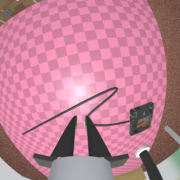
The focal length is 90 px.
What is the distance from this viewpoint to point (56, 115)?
0.826 ft

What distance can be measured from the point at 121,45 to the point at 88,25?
10.6cm

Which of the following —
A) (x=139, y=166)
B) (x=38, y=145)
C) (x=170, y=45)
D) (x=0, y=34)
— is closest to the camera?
(x=0, y=34)

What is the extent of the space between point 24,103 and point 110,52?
31.7cm

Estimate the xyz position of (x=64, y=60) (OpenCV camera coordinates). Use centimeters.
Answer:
(-6.5, -7.7, 21.7)

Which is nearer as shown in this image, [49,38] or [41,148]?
[49,38]

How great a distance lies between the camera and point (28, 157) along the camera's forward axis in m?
0.327

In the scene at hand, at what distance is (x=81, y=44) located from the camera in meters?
0.209

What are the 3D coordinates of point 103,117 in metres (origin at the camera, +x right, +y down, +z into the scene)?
(0.043, 0.087, 0.269)

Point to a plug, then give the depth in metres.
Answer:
(139, 124), 0.278 metres

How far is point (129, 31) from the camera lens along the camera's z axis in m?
0.206

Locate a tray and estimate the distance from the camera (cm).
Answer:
[141,117], 28.2 cm

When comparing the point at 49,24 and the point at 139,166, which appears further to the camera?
the point at 139,166

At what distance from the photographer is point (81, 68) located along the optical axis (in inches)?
8.89

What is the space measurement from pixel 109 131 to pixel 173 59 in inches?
69.81

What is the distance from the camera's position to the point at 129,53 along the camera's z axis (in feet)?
0.734

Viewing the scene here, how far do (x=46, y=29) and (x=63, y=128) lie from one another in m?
0.322

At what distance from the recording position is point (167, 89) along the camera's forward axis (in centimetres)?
114.8

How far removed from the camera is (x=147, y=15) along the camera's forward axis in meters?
0.188
